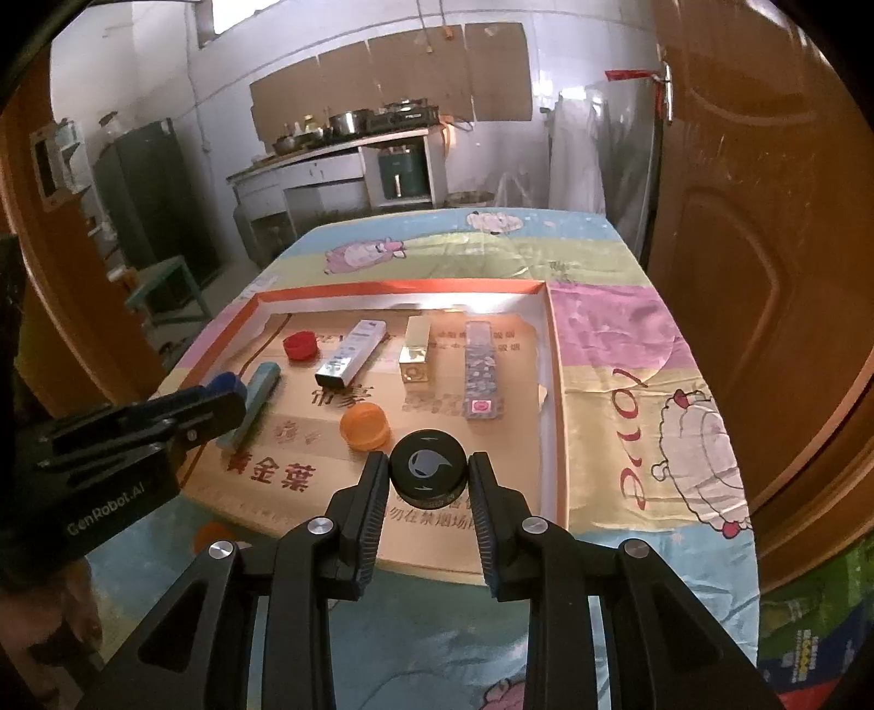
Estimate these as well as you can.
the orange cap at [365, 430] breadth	0.030 m
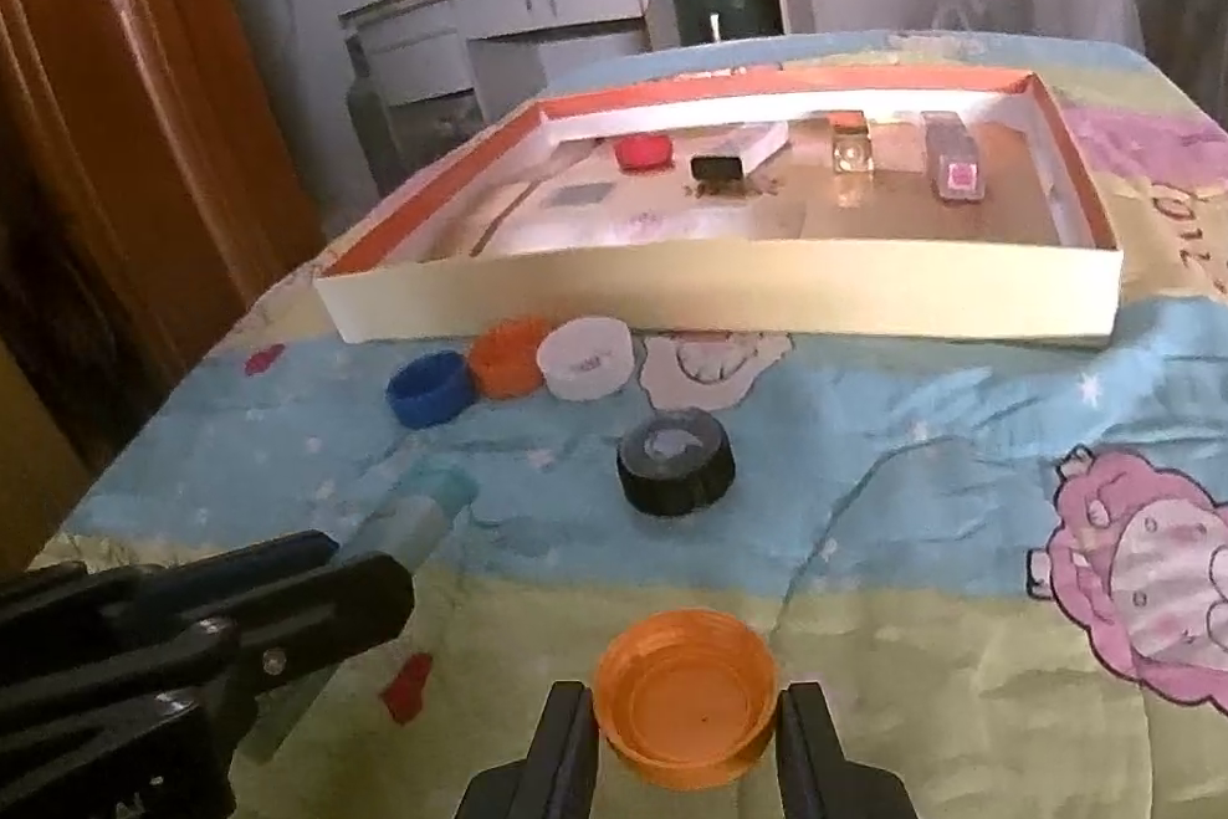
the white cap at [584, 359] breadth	0.030 m
